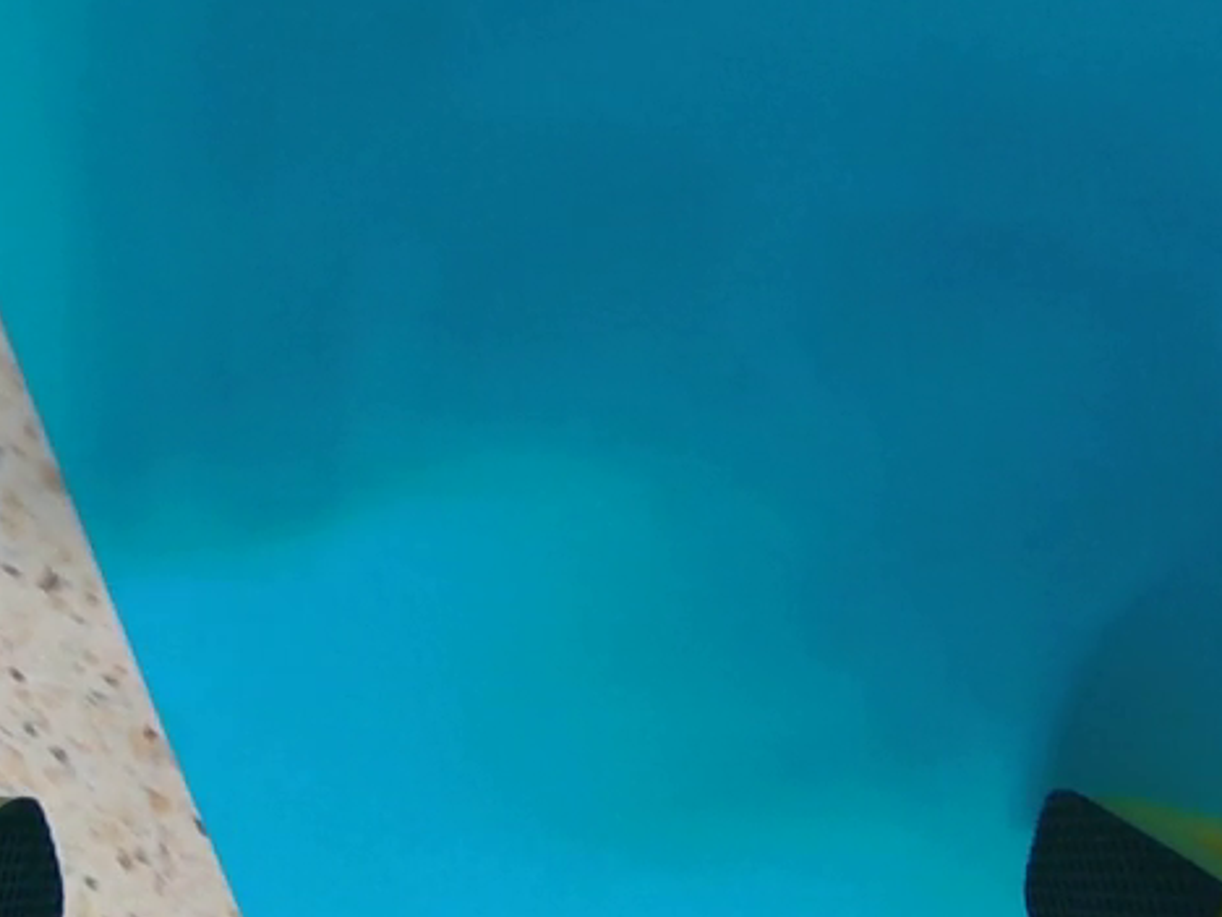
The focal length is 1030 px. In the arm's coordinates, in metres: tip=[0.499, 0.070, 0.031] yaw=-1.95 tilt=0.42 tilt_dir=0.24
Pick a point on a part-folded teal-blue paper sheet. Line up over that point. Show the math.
Part-folded teal-blue paper sheet: at (685, 338)
Where the gripper would land: (585, 765)
Gap right in the image ≈ 0.011 m
Gap up in the image ≈ 0.046 m
Image right, in the arm's axes = (cos(yaw), sin(yaw)) = (cos(-1.95), sin(-1.95)) = (-0.370, -0.929)
Image up, in the arm's axes = (-sin(yaw), cos(yaw)) = (0.929, -0.370)
Move = gap right × image right + gap up × image up = 0.011 × (-0.370, -0.929) + 0.046 × (0.929, -0.370) = (0.039, -0.027) m
New position = tip + move = (0.499, 0.070) + (0.039, -0.027) = (0.538, 0.043) m
Length of the move = √(0.039² + (-0.027)²) = 0.047 m
Lined up to begin with (within 0.02 m)? 0.047 ≥ 0.02, so no
